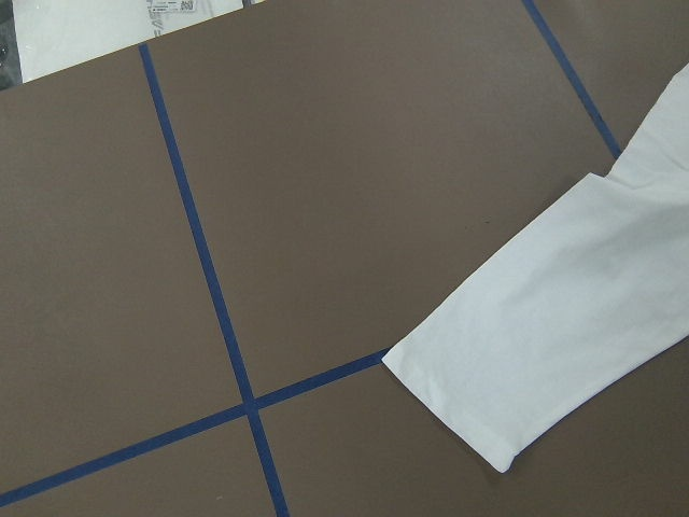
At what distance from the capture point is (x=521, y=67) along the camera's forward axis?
507 millimetres

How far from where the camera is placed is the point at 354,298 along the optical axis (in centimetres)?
45.0

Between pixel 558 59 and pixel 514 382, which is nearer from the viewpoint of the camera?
pixel 514 382

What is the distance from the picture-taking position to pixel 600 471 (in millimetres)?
402

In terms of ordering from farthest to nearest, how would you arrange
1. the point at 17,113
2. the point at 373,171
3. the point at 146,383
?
the point at 17,113 → the point at 373,171 → the point at 146,383

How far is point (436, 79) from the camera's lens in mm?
507

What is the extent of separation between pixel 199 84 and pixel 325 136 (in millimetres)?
145

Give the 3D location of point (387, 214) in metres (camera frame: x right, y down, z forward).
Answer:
(0.039, -0.044, 0.470)

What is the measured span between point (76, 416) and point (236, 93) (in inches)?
13.34

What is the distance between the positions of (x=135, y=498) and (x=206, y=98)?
0.38 meters

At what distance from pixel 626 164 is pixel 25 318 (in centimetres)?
57.6

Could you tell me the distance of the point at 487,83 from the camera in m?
0.50

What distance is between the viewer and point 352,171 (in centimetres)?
48.4

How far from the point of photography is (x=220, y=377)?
17.16 inches

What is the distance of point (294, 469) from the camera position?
0.41 meters

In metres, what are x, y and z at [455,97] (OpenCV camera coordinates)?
(0.111, -0.164, 0.501)

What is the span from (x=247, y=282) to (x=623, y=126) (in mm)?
391

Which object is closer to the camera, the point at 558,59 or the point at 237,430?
the point at 237,430

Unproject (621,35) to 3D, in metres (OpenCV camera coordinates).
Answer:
(0.284, -0.233, 0.512)

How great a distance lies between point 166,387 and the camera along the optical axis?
435mm

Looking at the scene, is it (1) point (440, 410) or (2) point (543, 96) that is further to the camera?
(2) point (543, 96)

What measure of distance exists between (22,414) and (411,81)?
0.48 meters

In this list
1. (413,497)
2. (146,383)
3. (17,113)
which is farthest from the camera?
(17,113)
